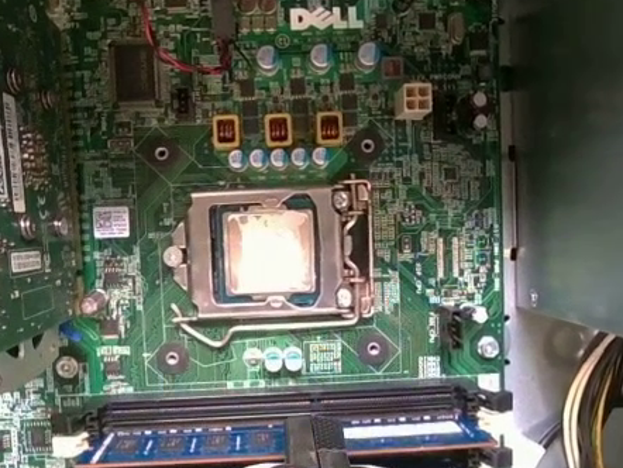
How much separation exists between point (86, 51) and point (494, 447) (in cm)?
20.1

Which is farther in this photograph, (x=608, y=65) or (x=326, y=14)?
(x=326, y=14)

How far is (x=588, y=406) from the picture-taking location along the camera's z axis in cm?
21.6

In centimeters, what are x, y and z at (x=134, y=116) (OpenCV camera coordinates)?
(-6.4, -4.3, 19.9)

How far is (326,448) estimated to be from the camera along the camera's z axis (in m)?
0.144

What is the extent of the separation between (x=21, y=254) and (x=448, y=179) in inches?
5.79

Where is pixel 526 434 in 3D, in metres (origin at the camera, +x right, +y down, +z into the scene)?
(0.085, 0.080, 0.224)

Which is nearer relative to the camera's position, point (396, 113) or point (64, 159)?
point (64, 159)

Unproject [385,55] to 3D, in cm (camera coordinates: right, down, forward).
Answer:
(2.6, -6.4, 20.9)

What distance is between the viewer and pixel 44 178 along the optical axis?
0.165 metres

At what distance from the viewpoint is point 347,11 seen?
208mm

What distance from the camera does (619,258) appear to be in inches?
6.38

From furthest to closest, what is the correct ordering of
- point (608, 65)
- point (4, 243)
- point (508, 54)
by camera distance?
point (508, 54), point (608, 65), point (4, 243)

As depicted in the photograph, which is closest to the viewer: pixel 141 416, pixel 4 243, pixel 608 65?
pixel 4 243

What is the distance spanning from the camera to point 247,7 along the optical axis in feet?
0.659

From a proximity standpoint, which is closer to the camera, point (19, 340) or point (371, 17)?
point (19, 340)

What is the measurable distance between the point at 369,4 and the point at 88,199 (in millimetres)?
124

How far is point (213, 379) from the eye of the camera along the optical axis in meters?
0.203

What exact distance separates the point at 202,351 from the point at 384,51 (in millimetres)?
128

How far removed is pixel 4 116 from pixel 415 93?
131 millimetres

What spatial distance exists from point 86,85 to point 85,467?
132 millimetres

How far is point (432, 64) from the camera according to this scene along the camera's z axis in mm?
211

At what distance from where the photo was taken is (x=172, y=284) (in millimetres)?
201
